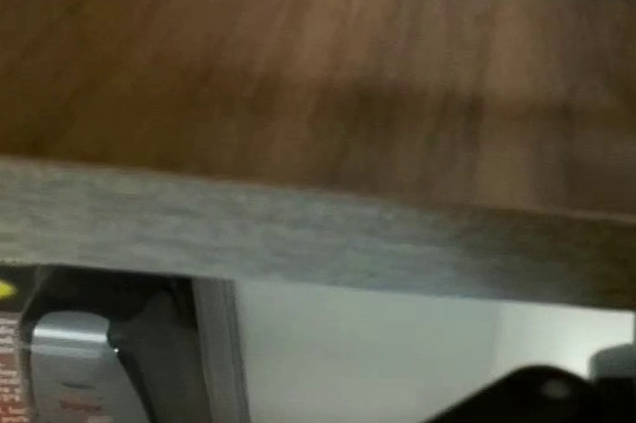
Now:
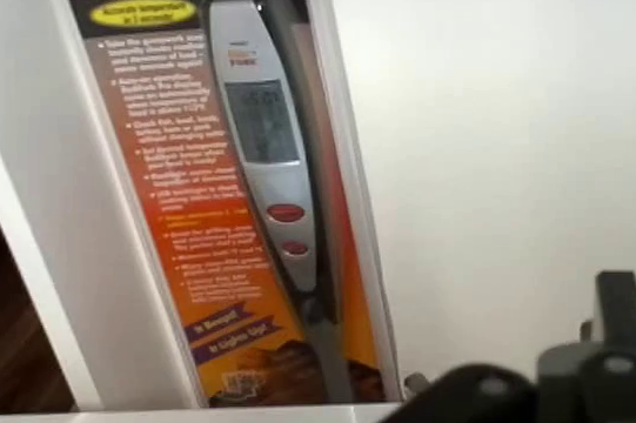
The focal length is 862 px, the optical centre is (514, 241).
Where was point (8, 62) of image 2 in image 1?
out of view
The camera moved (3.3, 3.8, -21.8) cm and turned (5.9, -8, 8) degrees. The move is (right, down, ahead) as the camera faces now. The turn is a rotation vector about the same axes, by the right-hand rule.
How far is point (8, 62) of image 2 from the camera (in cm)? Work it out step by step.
Same point in image 1: out of view, so can't triangulate
Depth ≈ 37.4 cm
